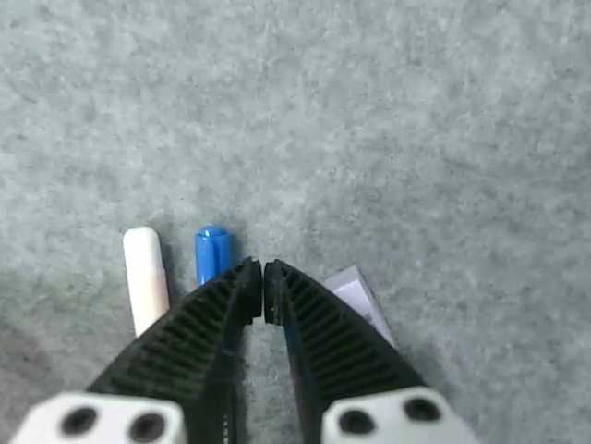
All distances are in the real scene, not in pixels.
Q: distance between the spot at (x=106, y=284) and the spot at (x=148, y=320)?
23 millimeters
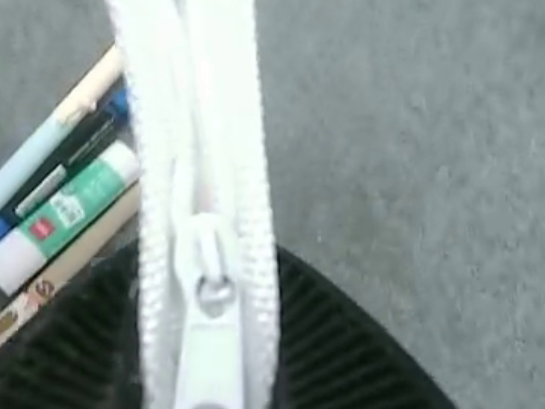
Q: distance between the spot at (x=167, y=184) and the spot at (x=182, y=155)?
5 millimeters
